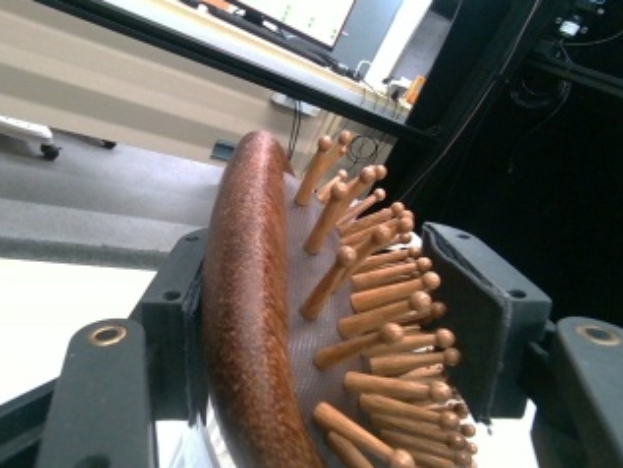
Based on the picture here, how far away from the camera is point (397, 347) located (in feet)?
0.300

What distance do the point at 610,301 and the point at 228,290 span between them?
136.5 centimetres

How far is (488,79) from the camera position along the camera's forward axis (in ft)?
4.117

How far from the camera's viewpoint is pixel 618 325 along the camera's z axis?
115.1cm

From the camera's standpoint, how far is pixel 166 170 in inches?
75.85

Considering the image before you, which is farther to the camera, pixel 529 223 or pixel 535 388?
pixel 529 223

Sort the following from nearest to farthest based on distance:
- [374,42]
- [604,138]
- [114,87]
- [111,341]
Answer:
[111,341] < [114,87] < [604,138] < [374,42]

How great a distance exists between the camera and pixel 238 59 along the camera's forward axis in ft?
2.986

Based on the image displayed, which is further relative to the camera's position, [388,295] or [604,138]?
[604,138]

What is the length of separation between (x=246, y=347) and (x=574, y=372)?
0.048 meters

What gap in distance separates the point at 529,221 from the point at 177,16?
117.2cm

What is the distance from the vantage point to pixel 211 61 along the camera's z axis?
2.870 ft

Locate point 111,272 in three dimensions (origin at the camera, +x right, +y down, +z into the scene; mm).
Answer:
(-160, 31, 327)

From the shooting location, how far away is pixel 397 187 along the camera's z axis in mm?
1415

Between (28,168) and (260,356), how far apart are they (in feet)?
5.595

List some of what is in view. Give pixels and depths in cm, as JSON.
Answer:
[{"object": "hairbrush", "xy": [274, 323], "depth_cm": 6.7}]

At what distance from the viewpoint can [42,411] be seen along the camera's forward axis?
63mm

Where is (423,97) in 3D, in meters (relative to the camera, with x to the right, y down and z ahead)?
(0.331, -0.407, 1.296)
